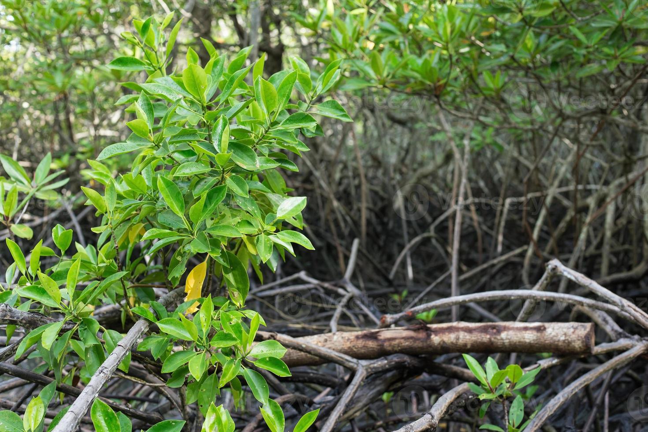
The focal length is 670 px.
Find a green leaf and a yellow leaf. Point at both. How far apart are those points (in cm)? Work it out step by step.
Green leaf: at (236, 278), depth ~ 130.3 cm
Yellow leaf: at (195, 285), depth ~ 131.4 cm
Difference across the image ~ 8.3 cm
Depth difference = 131.4 - 130.3 = 1.1 cm
Distance = sqrt(difference across the image**2 + depth difference**2) = sqrt(8.3**2 + 1.1**2) = 8.4 cm
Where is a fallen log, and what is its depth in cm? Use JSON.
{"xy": [450, 339], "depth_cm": 167.3}
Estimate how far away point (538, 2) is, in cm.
194.4
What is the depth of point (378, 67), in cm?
198.2
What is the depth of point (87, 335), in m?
1.209
